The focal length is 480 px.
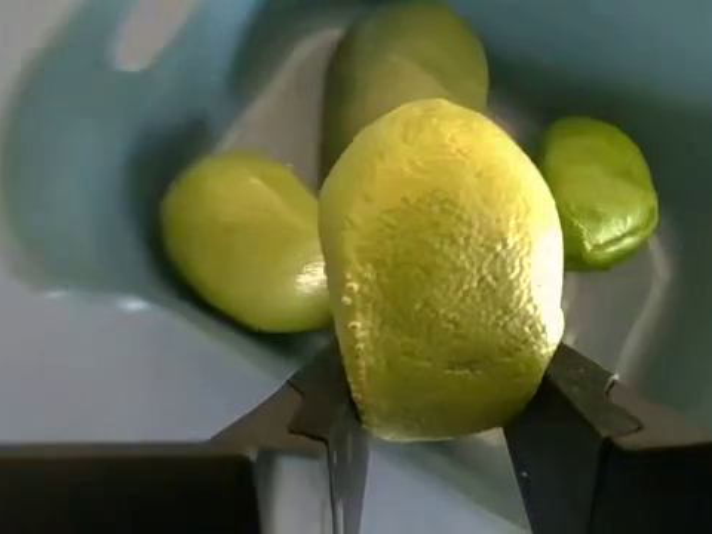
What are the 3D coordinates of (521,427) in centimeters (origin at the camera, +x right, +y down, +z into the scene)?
(2.9, 2.8, 8.2)

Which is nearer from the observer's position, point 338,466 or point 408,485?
point 338,466

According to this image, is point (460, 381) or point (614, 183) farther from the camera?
point (614, 183)

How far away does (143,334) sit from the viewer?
6.78 inches

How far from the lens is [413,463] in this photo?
0.178 m

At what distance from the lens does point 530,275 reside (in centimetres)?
6.9

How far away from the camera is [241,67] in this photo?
0.175 meters

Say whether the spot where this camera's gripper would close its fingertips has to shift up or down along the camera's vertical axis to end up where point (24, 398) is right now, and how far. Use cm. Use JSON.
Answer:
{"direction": "down", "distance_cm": 2.5}

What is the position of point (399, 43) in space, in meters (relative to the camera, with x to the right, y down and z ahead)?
(0.014, -0.072, 0.154)

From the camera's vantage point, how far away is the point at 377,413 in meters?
0.078

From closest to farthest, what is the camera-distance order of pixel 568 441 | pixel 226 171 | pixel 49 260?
1. pixel 568 441
2. pixel 226 171
3. pixel 49 260

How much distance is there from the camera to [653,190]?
173mm

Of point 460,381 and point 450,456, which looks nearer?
point 460,381

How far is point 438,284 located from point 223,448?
0.043 meters

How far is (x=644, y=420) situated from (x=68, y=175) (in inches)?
7.46

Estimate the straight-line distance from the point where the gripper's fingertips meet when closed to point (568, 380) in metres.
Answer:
0.039

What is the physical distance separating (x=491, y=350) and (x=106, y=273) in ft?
0.489

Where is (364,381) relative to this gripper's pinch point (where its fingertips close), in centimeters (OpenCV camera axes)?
(-1.4, -0.1, -3.1)

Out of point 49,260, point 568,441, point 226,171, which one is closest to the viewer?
point 568,441

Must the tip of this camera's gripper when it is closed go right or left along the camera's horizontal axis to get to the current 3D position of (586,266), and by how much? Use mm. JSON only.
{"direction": "right", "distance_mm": 69}

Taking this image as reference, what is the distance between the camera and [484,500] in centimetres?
17.9

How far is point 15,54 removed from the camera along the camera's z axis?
18.0cm

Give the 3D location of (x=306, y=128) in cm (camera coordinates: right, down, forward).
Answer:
(-1.9, -5.3, 18.7)

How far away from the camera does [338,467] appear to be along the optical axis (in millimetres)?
67

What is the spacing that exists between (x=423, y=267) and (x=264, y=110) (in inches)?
5.45

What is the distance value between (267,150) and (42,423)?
0.122 meters
